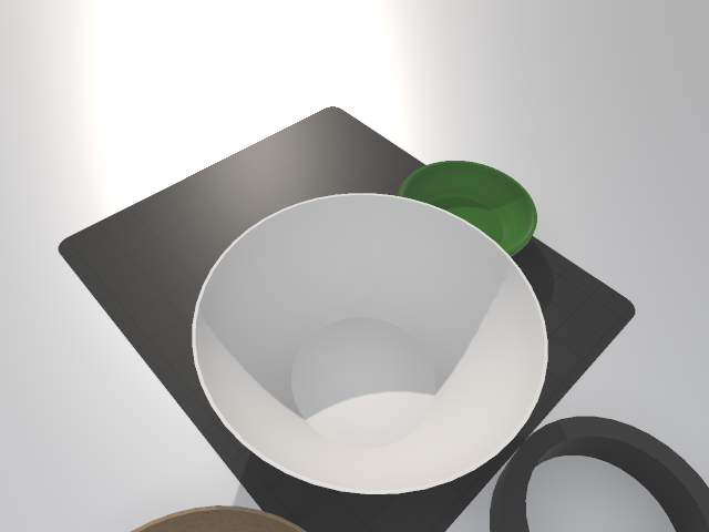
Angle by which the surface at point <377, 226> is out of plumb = 28 deg
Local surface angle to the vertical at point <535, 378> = 18 deg
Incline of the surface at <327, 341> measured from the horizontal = 0 deg
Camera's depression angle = 50 deg
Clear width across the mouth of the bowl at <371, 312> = 6 inches
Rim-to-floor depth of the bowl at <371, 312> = 2 inches
